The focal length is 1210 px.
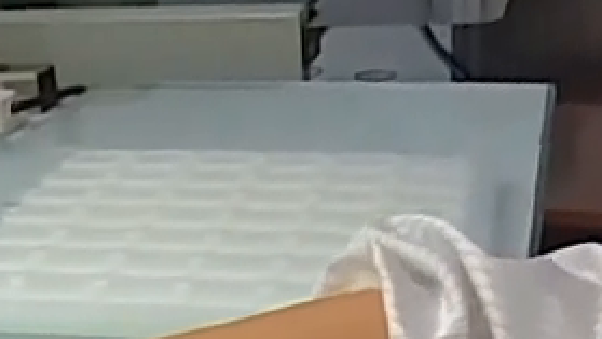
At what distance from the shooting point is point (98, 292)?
583mm

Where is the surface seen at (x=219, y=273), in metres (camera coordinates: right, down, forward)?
(-0.041, 0.052, 0.598)

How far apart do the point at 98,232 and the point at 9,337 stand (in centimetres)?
9.7

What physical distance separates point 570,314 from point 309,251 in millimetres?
245

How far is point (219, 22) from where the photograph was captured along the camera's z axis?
1.195 metres

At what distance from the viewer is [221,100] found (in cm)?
104.6

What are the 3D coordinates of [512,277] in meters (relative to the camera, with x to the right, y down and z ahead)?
(0.066, 0.034, 0.386)

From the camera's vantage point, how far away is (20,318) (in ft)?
1.900

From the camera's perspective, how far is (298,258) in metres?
0.607

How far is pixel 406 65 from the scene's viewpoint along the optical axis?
6.364ft

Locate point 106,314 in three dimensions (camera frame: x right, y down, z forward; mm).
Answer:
(-94, 70, 576)

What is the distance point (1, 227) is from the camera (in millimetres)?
653

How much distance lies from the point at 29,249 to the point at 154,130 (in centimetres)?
39.5

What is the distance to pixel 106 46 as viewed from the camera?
1199mm

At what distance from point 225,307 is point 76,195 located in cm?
17.8

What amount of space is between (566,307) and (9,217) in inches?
15.03

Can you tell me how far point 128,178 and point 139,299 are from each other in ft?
0.556

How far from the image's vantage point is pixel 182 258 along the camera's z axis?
0.617 metres
